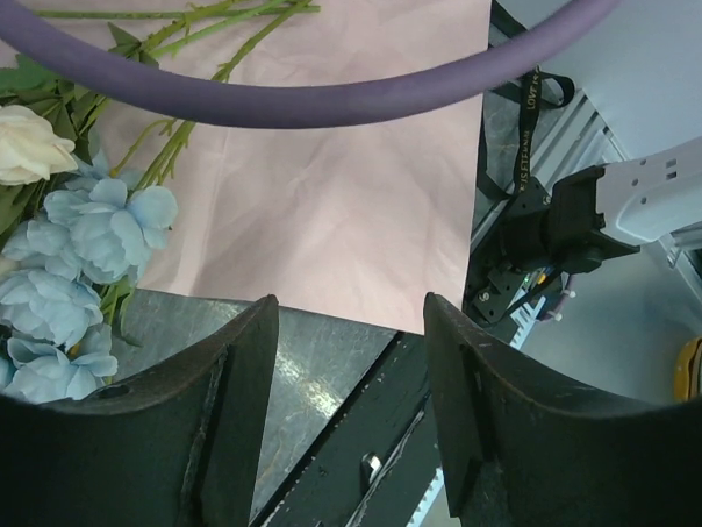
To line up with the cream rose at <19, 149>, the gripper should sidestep left.
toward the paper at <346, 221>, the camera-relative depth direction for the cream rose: farther
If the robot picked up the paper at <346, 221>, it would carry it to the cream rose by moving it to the left in the frame.
